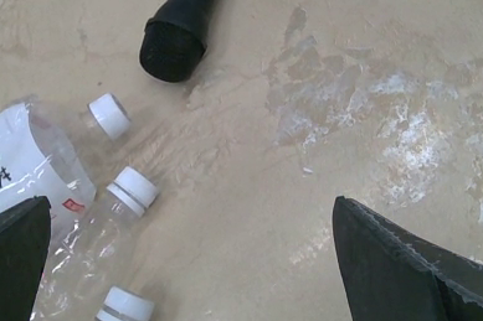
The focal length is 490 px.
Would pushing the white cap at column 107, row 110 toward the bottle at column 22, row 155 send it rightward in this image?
No
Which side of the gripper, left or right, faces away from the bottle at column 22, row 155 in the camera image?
Right
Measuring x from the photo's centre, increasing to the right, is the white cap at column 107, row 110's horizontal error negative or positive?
Negative
